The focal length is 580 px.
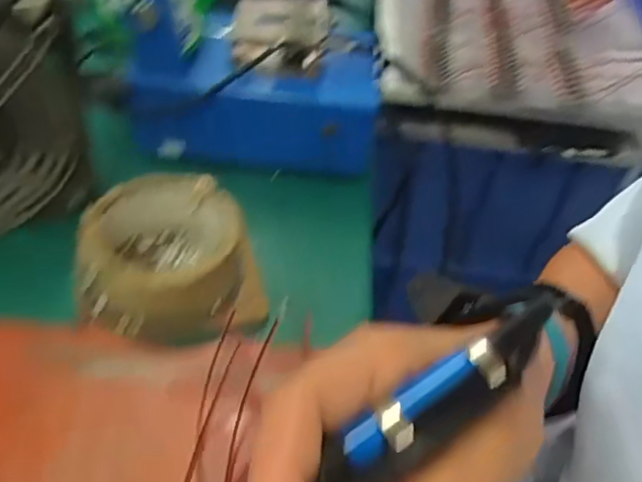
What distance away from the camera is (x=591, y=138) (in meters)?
0.798

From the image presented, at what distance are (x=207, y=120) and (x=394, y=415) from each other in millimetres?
301

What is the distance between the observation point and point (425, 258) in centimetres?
103.5

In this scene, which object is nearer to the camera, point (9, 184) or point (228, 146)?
point (9, 184)

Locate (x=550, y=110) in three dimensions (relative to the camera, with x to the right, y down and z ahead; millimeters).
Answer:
(318, -180, 802)

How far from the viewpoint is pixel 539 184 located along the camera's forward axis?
0.977 metres

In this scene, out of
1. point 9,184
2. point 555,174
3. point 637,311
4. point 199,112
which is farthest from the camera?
point 555,174

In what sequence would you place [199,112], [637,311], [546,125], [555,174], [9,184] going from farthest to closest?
1. [555,174]
2. [546,125]
3. [199,112]
4. [9,184]
5. [637,311]

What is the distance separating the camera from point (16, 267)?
0.379m

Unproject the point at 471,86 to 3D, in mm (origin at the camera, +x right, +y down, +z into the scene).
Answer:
(205, -211, 792)

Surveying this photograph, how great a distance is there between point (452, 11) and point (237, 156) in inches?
25.69

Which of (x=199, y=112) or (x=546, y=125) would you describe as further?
(x=546, y=125)

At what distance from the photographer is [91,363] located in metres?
0.276

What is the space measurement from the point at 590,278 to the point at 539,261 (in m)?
0.743

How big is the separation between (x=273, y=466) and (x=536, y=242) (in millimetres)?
968

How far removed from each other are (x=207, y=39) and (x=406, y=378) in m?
0.320

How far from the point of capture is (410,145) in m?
0.880

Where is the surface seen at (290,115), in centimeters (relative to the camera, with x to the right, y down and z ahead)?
(-2.2, -9.1, 41.7)

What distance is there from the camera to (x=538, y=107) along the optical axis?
0.801m

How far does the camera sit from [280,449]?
0.154m

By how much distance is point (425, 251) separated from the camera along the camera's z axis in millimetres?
1029

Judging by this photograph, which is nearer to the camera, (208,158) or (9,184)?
(9,184)

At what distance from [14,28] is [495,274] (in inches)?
36.10
